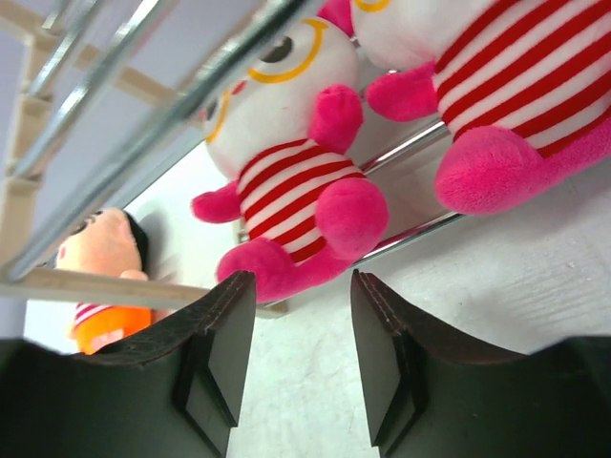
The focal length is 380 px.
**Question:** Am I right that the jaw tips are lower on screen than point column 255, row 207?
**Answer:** yes

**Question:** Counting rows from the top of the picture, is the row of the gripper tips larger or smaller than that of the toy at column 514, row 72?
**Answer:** larger

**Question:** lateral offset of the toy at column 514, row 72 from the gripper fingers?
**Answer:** right by 9.0 centimeters

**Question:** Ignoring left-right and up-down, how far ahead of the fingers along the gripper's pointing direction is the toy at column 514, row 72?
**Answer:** 6.6 centimeters

